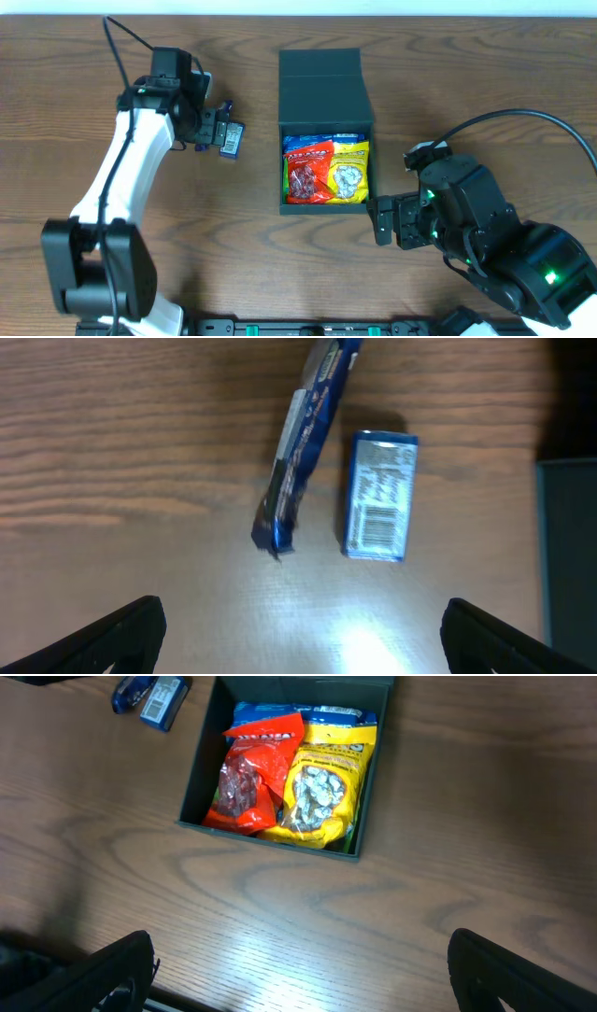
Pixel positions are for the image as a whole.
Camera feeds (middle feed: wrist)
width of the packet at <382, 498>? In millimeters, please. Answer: About 38 mm, judging by the image.
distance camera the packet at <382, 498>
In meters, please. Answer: Approximately 0.181 m.
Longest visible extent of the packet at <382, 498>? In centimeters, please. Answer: 7.7 cm, roughly.
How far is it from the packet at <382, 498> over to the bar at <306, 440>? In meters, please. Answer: About 0.057 m, straight-line.
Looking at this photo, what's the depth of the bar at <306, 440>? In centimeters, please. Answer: I'd estimate 17.5 cm.
